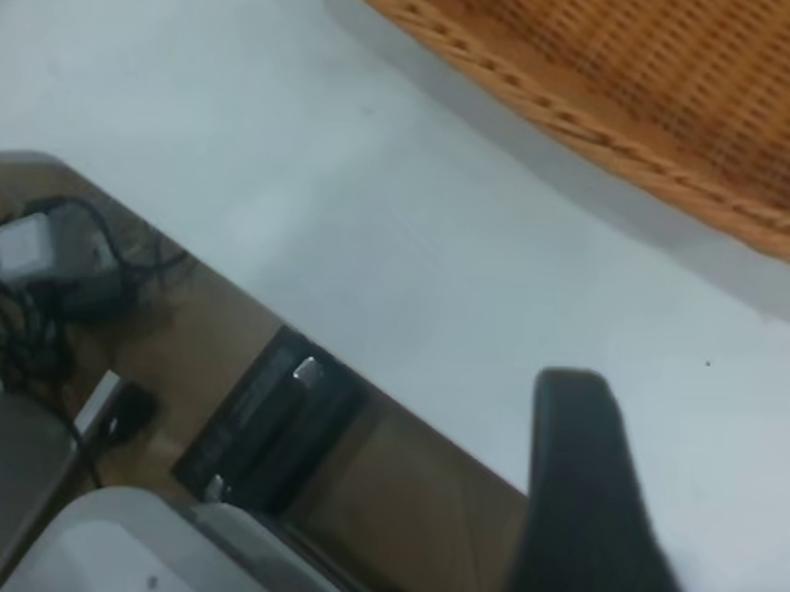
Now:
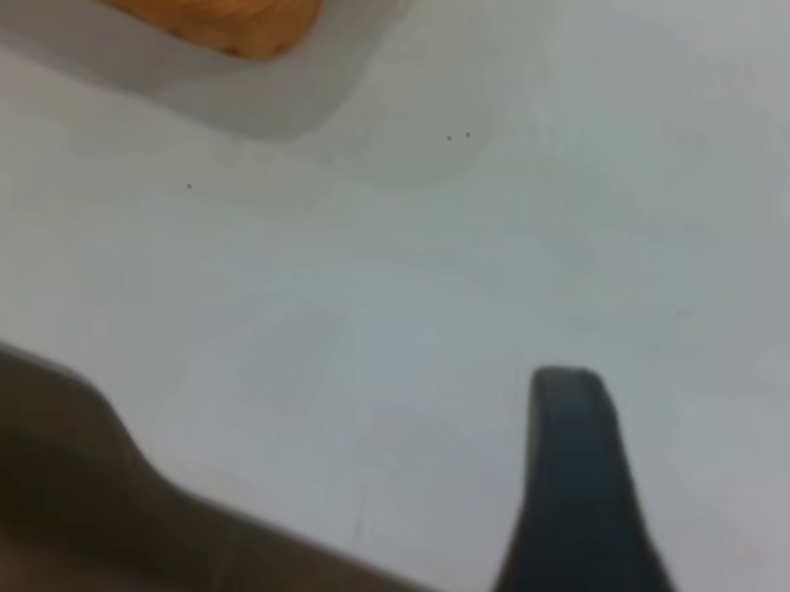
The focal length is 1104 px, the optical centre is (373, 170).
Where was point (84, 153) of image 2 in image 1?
[607, 307]
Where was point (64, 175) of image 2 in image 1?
[585, 327]
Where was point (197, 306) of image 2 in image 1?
[706, 498]
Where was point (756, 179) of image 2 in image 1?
out of view
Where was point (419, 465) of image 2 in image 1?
out of view
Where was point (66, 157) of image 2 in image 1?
[588, 307]
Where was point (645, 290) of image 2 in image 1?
out of view
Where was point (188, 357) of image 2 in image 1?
[691, 551]
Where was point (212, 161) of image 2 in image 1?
[738, 339]
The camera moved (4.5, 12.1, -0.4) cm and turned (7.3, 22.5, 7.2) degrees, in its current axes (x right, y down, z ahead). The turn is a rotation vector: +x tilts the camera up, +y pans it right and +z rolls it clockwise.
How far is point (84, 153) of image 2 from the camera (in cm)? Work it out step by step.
Same point in image 1: (607, 307)
Lens distortion: small
With the camera's turn undone = (607, 307) rotated by (-7.3, -22.5, -7.2) degrees = (193, 449)
Disparity in y = 449 - 153 = 296 px
Pixels from centre = 449 - 170 = 279 px
Depth = (focal length * move down - pixels from centre * move ahead) / disparity = (1104 * 12.1 - 279 * (-0.4)) / 296 = (13358.4 - (-111.6)) / 296 = 13470 / 296 = 45.5 cm
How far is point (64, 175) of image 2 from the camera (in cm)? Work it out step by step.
Same point in image 1: (585, 327)
Lens distortion: small
With the camera's turn undone = (585, 327) rotated by (-7.3, -22.5, -7.2) degrees = (174, 474)
Disparity in y = 474 - 175 = 299 px
Pixels from centre = 474 - 170 = 304 px
Depth = (focal length * move down - pixels from centre * move ahead) / disparity = (1104 * 12.1 - 304 * (-0.4)) / 299 = (13358.4 - (-121.6)) / 299 = 13480 / 299 = 45.1 cm
